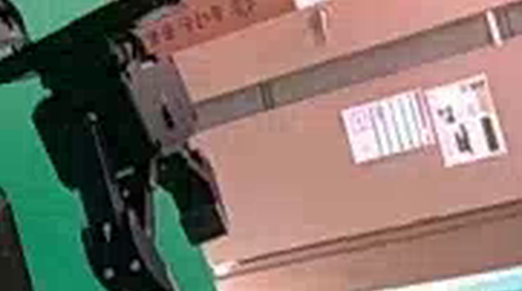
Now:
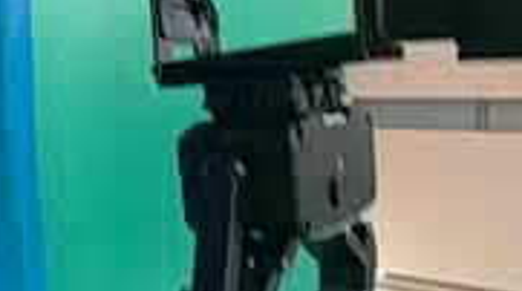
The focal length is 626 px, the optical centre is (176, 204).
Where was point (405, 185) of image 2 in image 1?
[225, 177]
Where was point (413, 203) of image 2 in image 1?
[238, 190]
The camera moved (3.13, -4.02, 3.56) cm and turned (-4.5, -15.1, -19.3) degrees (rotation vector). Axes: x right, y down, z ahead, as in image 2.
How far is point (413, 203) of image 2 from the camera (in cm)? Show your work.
Same point in image 1: (238, 190)
Lens distortion: small
Without the rotation = (238, 190) rotated by (4.5, 15.1, 19.3) degrees = (420, 191)
Parallax in y = 191 - 203 = -12 px
Pixels from centre = 191 - 204 = -13 px
Depth = (focal length · move down - pixels from centre · move ahead) / parallax = (626 · (-4.02) - (-13) · 3.56) / (-12) = (-2516.52 - (-46.28)) / (-12) = -2470.24 / (-12) = 205.9 cm
